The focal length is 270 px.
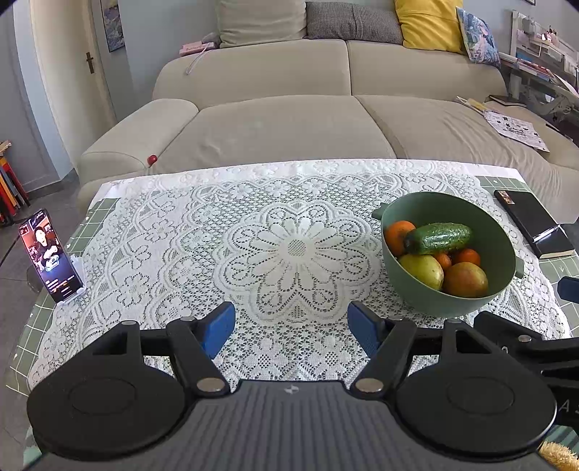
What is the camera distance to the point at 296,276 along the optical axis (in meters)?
0.378

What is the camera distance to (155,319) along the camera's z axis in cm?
33.8

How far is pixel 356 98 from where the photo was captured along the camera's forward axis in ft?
3.369

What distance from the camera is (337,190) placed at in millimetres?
524

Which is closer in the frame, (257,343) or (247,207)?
(257,343)

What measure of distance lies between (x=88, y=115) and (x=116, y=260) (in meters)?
2.596

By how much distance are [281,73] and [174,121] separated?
532mm

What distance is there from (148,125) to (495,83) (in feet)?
5.835

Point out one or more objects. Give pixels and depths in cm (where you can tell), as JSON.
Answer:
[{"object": "stand", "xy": [79, 271]}, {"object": "cucumber", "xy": [438, 238], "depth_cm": 29.6}, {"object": "beige sofa", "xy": [289, 120], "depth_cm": 82.6}, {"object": "green bowl", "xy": [503, 249], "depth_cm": 29.3}, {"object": "reddish apple", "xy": [464, 280], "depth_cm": 28.4}, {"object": "white lace cloth", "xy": [289, 249]}]

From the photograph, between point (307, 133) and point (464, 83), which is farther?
point (464, 83)

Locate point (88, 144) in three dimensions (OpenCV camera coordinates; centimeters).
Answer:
(-200.0, -96.8, 198.3)

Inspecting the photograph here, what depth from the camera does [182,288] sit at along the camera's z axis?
37.5 centimetres

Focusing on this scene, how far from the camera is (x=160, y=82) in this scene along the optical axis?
1087 millimetres

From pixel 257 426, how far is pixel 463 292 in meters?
0.322

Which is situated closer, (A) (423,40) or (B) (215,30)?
(A) (423,40)

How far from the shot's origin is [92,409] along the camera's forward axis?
42 millimetres

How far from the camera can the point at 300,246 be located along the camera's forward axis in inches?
16.48

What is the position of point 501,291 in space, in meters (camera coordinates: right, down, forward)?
(0.234, 0.055, 0.231)
